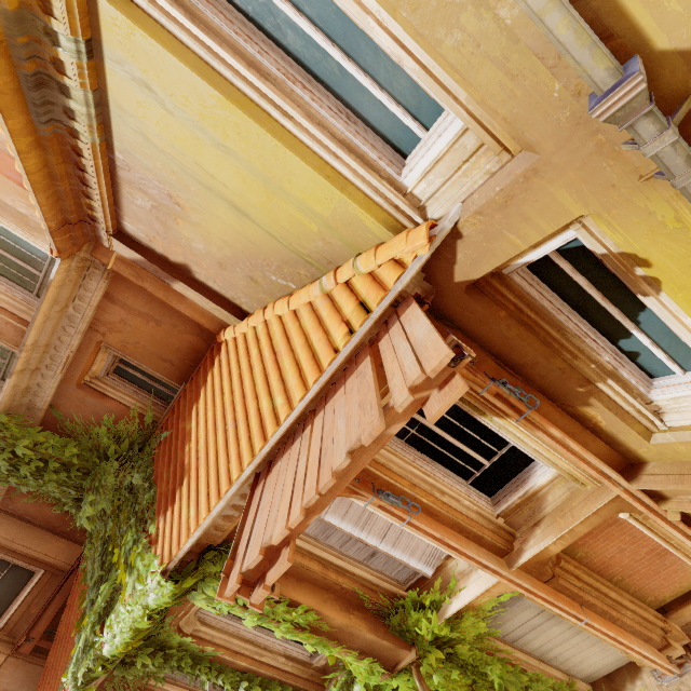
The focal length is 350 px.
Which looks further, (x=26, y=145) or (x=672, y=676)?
(x=672, y=676)

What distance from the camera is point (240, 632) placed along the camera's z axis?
6.74 m

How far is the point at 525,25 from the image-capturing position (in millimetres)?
1798

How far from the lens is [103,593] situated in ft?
19.2

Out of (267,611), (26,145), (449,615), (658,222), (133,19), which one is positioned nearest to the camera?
(658,222)

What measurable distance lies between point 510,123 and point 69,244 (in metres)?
6.00

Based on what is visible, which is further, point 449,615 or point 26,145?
point 449,615

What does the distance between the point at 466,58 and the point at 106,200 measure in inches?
180

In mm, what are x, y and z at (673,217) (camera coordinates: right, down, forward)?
(2232, -872, 2354)

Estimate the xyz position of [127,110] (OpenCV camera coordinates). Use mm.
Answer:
(-2150, -2320, 3414)

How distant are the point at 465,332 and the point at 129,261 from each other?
5.43 meters

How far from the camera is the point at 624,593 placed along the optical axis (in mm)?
6363

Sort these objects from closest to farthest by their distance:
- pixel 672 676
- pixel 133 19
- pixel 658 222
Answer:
1. pixel 658 222
2. pixel 133 19
3. pixel 672 676

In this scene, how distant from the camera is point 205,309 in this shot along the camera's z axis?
607 centimetres

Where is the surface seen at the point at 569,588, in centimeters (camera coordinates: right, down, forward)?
(377, 410, 582)

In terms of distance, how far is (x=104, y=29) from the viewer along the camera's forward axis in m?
2.86

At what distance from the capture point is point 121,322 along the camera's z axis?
6461 mm

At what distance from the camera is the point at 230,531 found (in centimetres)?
515

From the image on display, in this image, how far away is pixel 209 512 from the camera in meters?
4.31

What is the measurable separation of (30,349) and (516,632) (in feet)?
34.4

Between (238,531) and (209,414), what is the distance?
2102 mm

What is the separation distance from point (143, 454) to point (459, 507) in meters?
6.18
